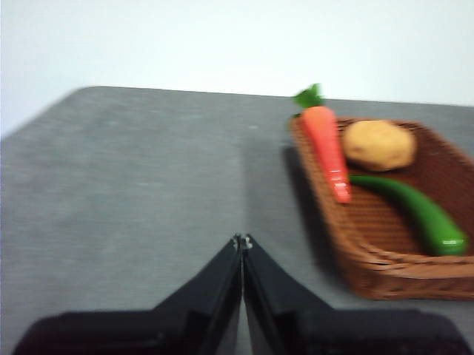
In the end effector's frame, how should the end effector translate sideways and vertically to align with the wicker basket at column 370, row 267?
8.6 cm to the right; 6.4 cm down.
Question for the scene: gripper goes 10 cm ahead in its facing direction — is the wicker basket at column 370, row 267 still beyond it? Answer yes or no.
No.
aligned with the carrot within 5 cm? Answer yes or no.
No.
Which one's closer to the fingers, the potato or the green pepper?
The green pepper.
